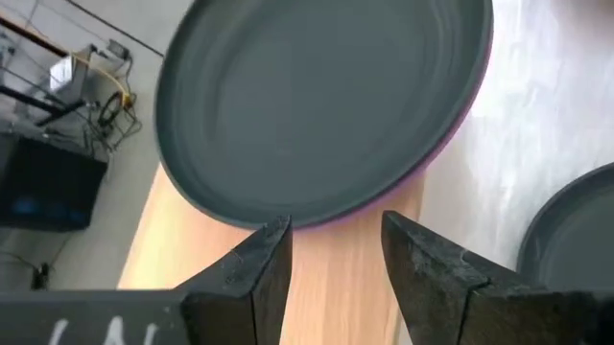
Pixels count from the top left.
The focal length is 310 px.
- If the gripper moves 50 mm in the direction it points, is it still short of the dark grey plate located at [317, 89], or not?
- Yes
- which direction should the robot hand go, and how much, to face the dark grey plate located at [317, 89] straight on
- Left: 6 mm, up: 39 mm
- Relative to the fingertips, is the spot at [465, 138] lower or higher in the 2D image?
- Higher
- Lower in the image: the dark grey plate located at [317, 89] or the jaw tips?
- The jaw tips
